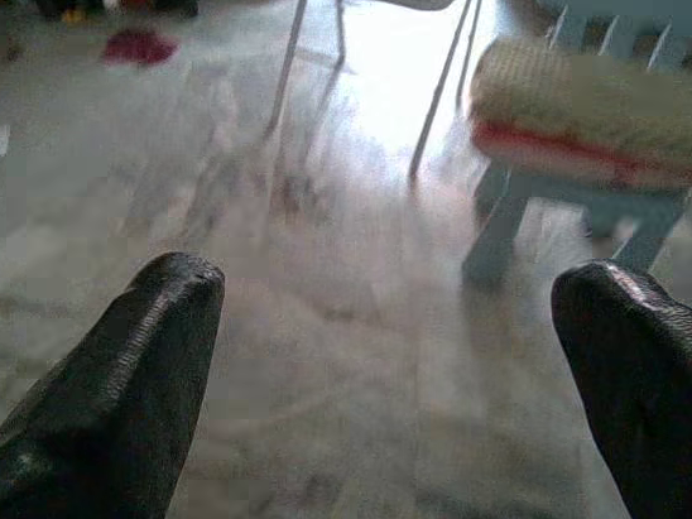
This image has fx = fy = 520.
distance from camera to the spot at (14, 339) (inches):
36.0
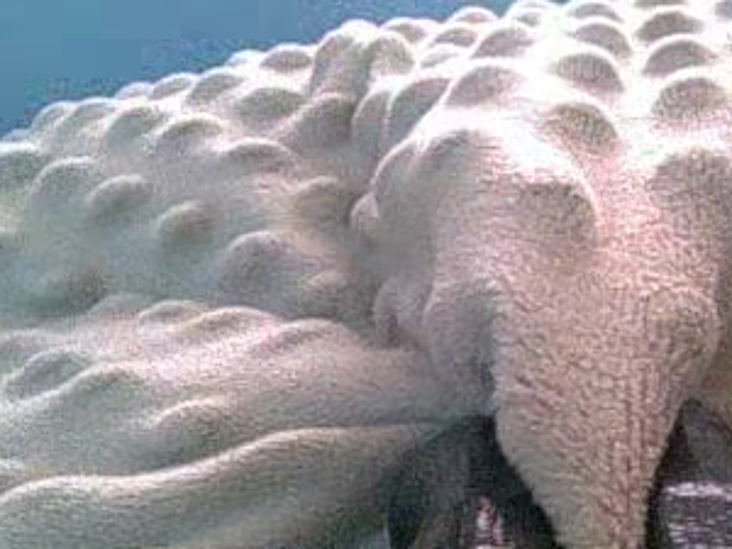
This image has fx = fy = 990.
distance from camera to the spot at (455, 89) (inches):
5.2
